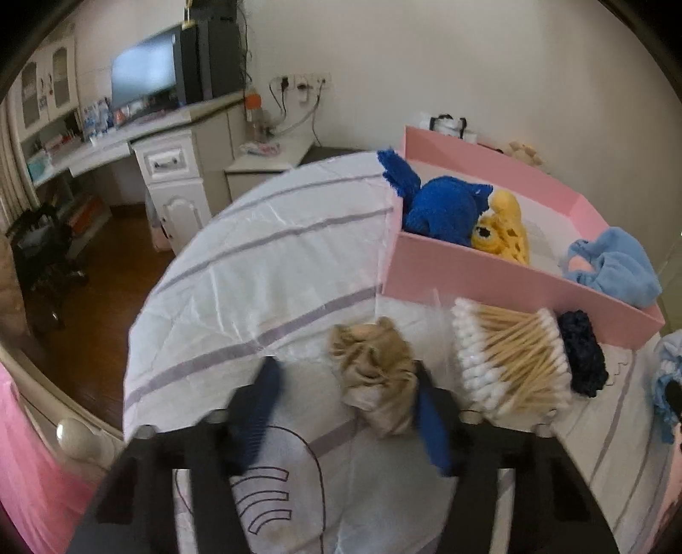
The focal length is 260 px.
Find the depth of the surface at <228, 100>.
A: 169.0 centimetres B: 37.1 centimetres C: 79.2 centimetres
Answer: C: 79.2 centimetres
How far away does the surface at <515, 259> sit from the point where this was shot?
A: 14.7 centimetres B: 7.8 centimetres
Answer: A: 14.7 centimetres
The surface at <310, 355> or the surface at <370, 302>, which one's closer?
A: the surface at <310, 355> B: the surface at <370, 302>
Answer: A: the surface at <310, 355>
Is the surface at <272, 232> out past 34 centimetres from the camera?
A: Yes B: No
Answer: B: No
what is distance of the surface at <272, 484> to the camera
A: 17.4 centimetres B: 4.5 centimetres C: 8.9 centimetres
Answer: C: 8.9 centimetres
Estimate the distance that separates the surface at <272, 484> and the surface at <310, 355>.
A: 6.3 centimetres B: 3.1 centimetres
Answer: A: 6.3 centimetres
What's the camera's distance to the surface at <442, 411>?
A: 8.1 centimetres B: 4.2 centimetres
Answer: A: 8.1 centimetres
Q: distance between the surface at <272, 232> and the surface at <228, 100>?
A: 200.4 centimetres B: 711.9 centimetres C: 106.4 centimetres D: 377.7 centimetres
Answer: C: 106.4 centimetres
